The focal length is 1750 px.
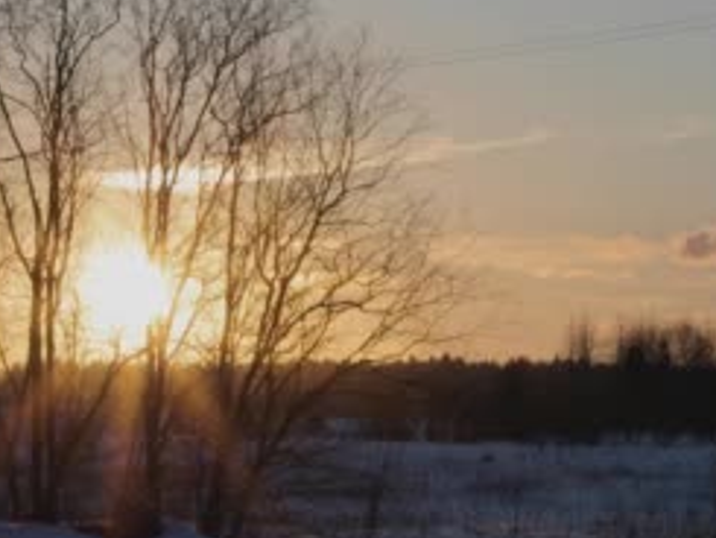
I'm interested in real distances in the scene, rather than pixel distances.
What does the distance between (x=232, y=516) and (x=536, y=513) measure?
10.3 metres

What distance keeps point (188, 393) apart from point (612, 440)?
53201 millimetres

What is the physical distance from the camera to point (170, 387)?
1177 inches

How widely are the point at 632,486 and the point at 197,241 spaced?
2234 cm

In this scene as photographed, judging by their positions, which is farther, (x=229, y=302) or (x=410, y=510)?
(x=410, y=510)

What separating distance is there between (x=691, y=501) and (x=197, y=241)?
15617mm

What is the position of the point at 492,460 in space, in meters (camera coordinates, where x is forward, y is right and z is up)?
(60.62, 4.54, -6.52)

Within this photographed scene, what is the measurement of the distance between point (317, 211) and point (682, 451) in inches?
1552

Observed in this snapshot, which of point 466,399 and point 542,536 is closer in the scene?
point 542,536

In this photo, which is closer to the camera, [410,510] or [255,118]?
[255,118]

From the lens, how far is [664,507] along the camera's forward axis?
1549 inches

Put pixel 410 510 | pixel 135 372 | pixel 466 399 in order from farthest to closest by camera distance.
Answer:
pixel 466 399 → pixel 410 510 → pixel 135 372

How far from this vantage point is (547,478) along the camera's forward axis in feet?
177

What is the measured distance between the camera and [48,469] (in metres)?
29.1

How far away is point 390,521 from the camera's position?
1429 inches

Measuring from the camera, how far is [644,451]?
226 ft

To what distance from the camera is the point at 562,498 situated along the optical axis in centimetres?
4645

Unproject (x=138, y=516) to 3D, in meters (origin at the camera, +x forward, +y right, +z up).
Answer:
(16.68, -2.09, -2.36)

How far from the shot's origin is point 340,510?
36.6 meters

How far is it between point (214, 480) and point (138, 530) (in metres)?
14.1

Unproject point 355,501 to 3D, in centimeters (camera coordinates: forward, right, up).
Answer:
(3878, -8, -510)

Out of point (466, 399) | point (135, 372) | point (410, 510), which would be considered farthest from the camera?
point (466, 399)

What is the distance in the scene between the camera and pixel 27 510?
29.1 metres
